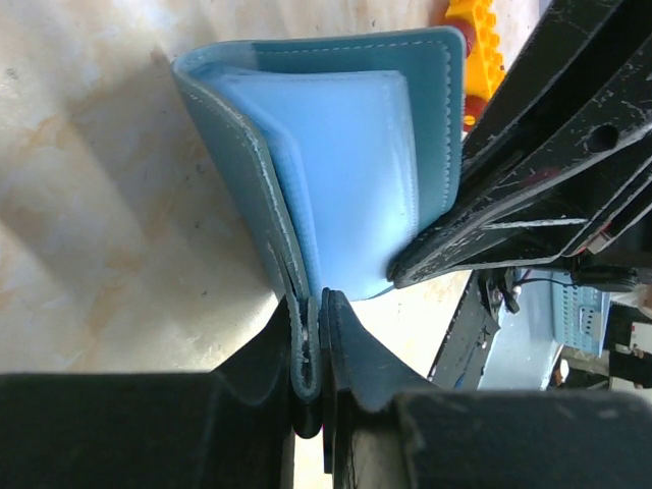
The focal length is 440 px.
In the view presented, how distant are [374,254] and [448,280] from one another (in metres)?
0.245

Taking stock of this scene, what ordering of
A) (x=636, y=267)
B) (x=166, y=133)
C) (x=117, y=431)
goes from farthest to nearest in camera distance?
1. (x=636, y=267)
2. (x=166, y=133)
3. (x=117, y=431)

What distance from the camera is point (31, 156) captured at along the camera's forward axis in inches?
4.37

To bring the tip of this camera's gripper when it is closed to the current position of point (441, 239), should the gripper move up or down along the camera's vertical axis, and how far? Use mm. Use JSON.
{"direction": "up", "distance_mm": 21}

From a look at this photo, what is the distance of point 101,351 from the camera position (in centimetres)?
13.2

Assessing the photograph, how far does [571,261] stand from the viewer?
1.525 feet

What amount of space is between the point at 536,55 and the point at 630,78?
0.099 ft

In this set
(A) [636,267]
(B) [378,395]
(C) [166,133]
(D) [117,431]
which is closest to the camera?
(D) [117,431]

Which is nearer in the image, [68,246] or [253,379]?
[253,379]

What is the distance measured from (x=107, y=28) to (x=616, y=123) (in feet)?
0.506

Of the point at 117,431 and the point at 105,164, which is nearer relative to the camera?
the point at 117,431

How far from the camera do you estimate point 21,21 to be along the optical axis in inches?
4.18

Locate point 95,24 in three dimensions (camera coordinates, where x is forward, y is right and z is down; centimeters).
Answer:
(12.1, -6.5, -6.2)

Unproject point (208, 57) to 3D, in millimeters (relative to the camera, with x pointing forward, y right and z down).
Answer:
(128, -35, -55)

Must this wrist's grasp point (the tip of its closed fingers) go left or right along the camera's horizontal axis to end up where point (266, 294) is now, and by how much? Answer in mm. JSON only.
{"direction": "left", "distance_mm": 23}

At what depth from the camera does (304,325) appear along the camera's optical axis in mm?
110

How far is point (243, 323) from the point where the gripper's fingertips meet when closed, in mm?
47

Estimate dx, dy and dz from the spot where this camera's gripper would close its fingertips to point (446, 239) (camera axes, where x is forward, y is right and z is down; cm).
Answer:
(0.4, 4.5, -2.1)

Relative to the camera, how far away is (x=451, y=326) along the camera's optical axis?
0.399m

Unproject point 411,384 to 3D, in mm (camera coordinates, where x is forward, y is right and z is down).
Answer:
(77, 15, 24)

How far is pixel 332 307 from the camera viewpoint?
12.5 centimetres

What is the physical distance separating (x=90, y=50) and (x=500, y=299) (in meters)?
0.461

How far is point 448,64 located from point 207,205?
9.4 centimetres

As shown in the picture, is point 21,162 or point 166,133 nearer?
point 21,162

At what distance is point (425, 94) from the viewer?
11.7 centimetres

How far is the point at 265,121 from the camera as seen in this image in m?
0.109
